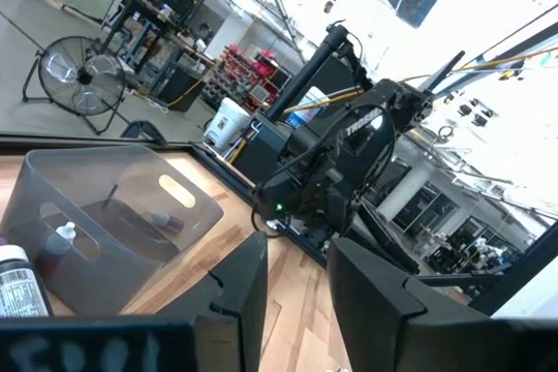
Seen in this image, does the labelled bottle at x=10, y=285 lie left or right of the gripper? left
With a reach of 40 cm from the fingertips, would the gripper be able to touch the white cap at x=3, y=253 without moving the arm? yes
